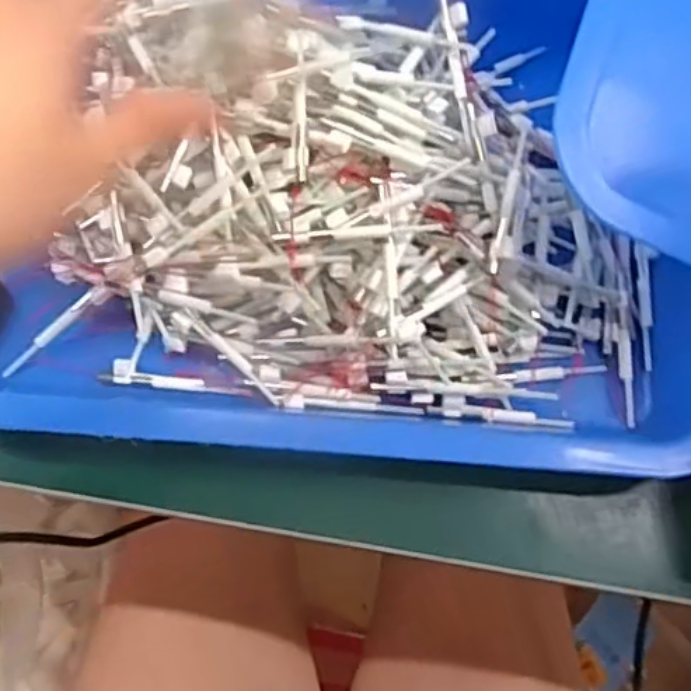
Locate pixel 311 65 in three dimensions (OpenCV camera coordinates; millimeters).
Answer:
(-14, -111, 309)

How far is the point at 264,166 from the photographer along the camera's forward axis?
1.039 feet

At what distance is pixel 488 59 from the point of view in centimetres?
37.6

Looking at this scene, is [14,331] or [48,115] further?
[14,331]

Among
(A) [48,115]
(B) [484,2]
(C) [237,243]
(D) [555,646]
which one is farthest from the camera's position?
(D) [555,646]

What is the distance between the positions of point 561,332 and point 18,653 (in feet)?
1.915

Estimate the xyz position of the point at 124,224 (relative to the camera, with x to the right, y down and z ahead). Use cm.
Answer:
(-9.0, -4.9, 31.0)

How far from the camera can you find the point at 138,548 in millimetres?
614

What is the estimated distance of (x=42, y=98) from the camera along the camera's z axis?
198mm

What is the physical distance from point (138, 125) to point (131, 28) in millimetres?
145

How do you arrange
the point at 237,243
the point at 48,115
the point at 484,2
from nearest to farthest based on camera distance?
the point at 48,115 < the point at 237,243 < the point at 484,2

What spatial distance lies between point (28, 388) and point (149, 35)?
165mm

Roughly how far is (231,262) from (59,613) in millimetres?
541

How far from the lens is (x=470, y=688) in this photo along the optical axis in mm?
516

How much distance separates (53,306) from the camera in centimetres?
32.9

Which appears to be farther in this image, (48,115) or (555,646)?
(555,646)

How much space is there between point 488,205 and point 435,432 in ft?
0.314

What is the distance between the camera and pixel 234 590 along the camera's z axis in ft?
2.004

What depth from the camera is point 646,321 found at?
35.8 centimetres

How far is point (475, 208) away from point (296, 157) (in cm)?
8.0

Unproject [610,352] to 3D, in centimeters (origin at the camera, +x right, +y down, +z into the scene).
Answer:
(11.2, 0.2, 35.3)

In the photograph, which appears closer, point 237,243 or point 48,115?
point 48,115

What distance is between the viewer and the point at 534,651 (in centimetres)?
53.6
